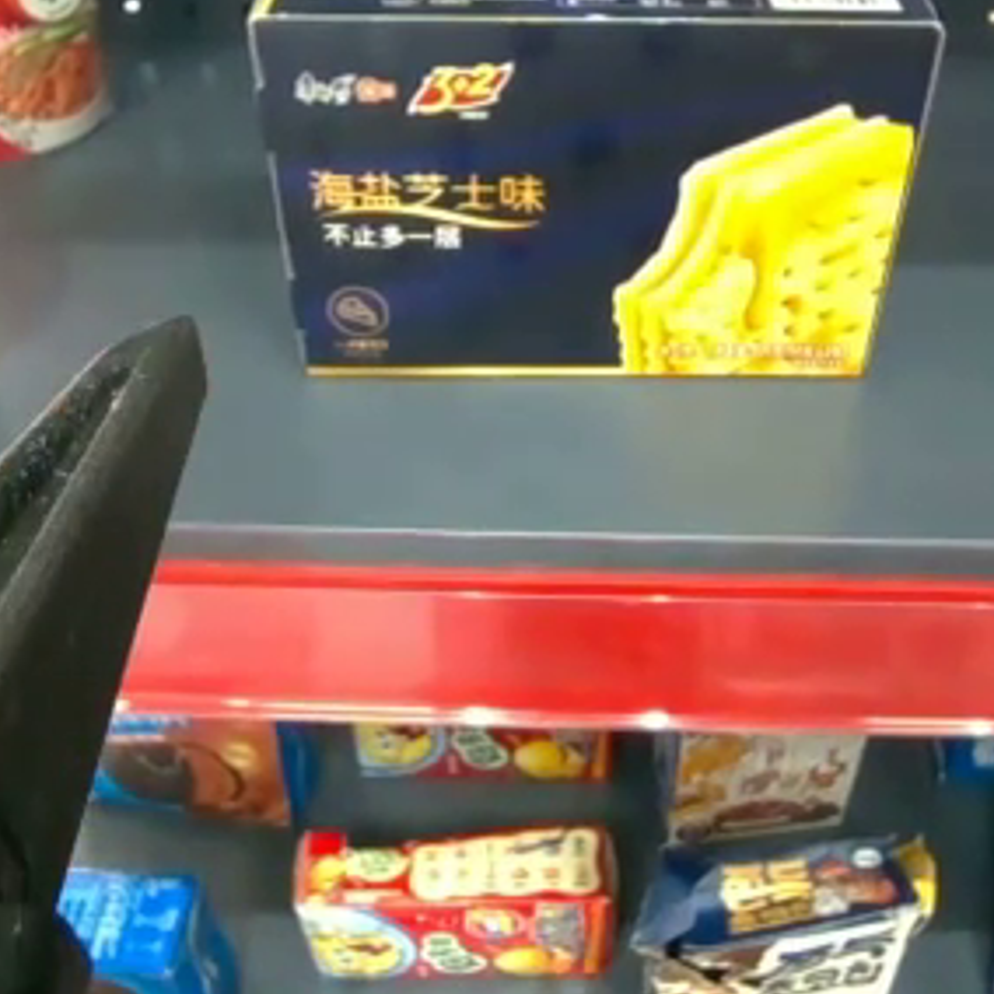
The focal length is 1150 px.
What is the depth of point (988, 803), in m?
0.662
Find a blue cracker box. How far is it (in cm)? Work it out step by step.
Pixel: (593, 155)
Edge pixels: (269, 171), (910, 176)
Span in pixels = √((910 - 269)² + (176 - 171)²) = 641 px
Physical span ≈ 15.7 cm
Distance = focal length × physical span / span in pixels = 1150 × 15.7 / 641 = 28.2 cm
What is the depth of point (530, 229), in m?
0.291
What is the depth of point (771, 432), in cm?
30.0
